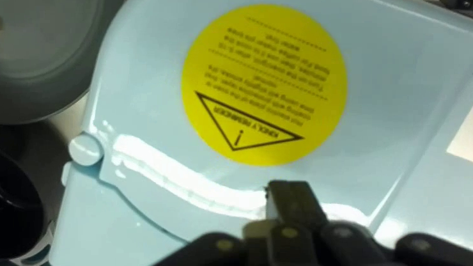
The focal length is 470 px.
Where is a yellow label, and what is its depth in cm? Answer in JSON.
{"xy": [264, 68], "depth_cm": 18.1}
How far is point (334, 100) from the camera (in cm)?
18.2
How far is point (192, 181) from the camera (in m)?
0.21
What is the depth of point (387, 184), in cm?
19.3
